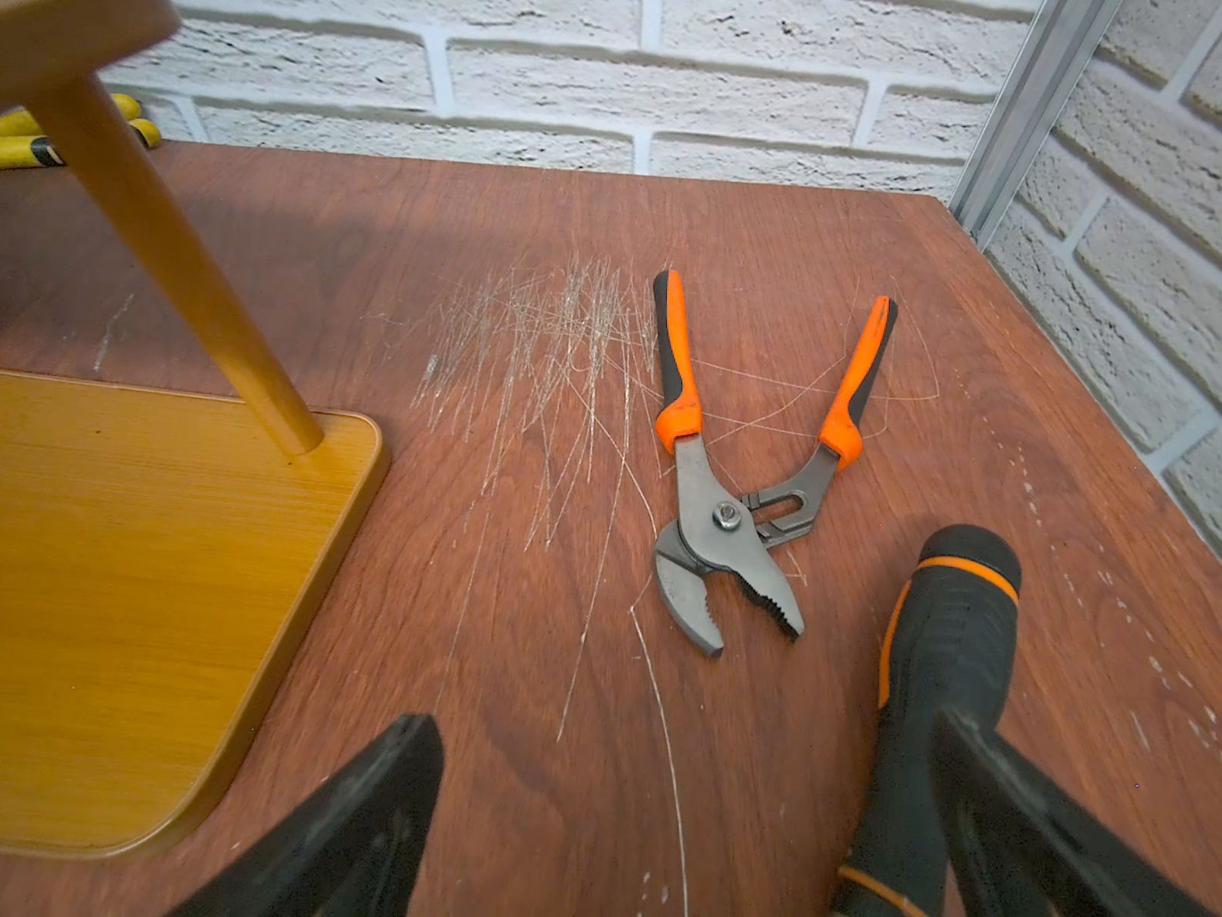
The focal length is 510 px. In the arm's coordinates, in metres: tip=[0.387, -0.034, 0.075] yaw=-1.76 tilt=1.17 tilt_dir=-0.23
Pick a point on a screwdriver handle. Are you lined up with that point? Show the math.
Screwdriver handle: pixel (947, 628)
Going straight down, the gripper lands at: (664, 804)
Gap right in the image: about 0.082 m
Gap up in the image: about 0.040 m
Image right, in the arm's axes = (cos(yaw), sin(yaw)) = (cos(-1.76), sin(-1.76)) = (-0.188, -0.982)
Image up, in the arm's axes = (-sin(yaw), cos(yaw)) = (0.982, -0.188)
Move = gap right * image right + gap up * image up = 0.082 * (-0.188, -0.982) + 0.040 * (0.982, -0.188) = (0.024, -0.088) m
Goal = tip + move = (0.387, -0.034) + (0.024, -0.088) = (0.411, -0.122) m
Length of the move = sqrt(0.024^2 + (-0.088)^2) = 0.091 m
Lined up (within 0.02 m)? 0.091 >= 0.02, so no
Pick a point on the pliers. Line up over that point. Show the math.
Pliers: pixel (717, 516)
Going straight down, the gripper lands at: (664, 804)
Gap right in the image: about 0.015 m
Gap up in the image: about 0.080 m
Image right, in the arm's axes = (cos(yaw), sin(yaw)) = (cos(-1.76), sin(-1.76)) = (-0.188, -0.982)
Image up, in the arm's axes = (-sin(yaw), cos(yaw)) = (0.982, -0.188)
Move = gap right * image right + gap up * image up = 0.015 * (-0.188, -0.982) + 0.080 * (0.982, -0.188) = (0.076, -0.030) m
Goal = tip + move = (0.387, -0.034) + (0.076, -0.030) = (0.463, -0.064) m
Length of the move = sqrt(0.076^2 + (-0.030)^2) = 0.082 m
Already lined up (within 0.02 m)? 0.082 >= 0.02, so no
